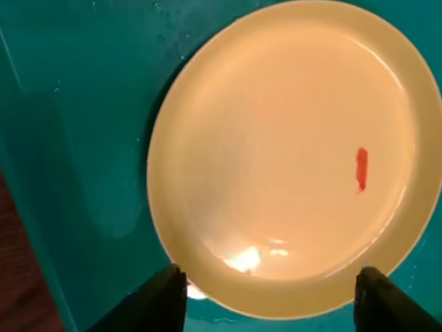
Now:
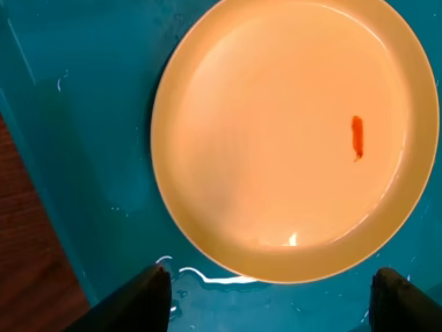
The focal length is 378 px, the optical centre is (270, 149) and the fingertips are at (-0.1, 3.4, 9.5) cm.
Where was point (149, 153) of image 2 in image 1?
[143, 177]
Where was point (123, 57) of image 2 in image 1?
[123, 73]
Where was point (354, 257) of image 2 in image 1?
[348, 294]
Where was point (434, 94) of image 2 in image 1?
out of view
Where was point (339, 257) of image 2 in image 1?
[332, 293]
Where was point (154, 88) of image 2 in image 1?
[155, 109]
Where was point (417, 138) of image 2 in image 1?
[421, 174]
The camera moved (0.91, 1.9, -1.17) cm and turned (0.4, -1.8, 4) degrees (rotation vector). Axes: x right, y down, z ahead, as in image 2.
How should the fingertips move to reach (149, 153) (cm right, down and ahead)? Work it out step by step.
In image 1: (143, 177)
Lens distortion: small
Corrected for the turn = (143, 177) rotated by (-0.4, 1.8, -4) degrees = (158, 188)
Disparity in y = 188 − 153 = 35 px
Pixels from centre = 188 − 149 = 39 px
Depth = (focal length × move down − pixels from centre × move ahead) ÷ disparity = (378 × 1.9 − 39 × (-1.17)) ÷ 35 = (718.2 − (-45.63)) ÷ 35 = 763.83 ÷ 35 = 21.8 cm
Right of the camera = (x − centre x) × depth ÷ focal length = (149 − 270) × 21.8 ÷ 378 = -7.0 cm
Down from the camera = (y − centre y) × depth ÷ focal length = (153 − 149) × 21.8 ÷ 378 = 0.2 cm
From the fingertips = (right, down, depth) − fingertips = (-7.0, 0.2, 21.8) − (-0.1, 3.4, 9.5) = (-6.9, -3.2, 12.3) cm
Is that point where the fingertips would close? no
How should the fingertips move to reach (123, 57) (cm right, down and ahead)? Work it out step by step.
In image 1: (123, 73)
Lens distortion: small
Corrected for the turn = (123, 73) rotated by (-0.4, 1.8, -4) degrees = (132, 87)
Disparity in y = 87 − 57 = 30 px
Pixels from centre = 87 − 149 = -62 px
Depth = (focal length × move down − pixels from centre × move ahead) ÷ disparity = (378 × 1.9 − (-62) × (-1.17)) ÷ 30 = (718.2 − 72.54) ÷ 30 = 645.66 ÷ 30 = 21.5 cm
Right of the camera = (x − centre x) × depth ÷ focal length = (123 − 270) × 21.5 ÷ 378 = -8.4 cm
Down from the camera = (y − centre y) × depth ÷ focal length = (57 − 149) × 21.5 ÷ 378 = -5.2 cm
From the fingertips = (right, down, depth) − fingertips = (-8.4, -5.2, 21.5) − (-0.1, 3.4, 9.5) = (-8.3, -8.6, 12.0) cm
Is that point where the fingertips would close? no
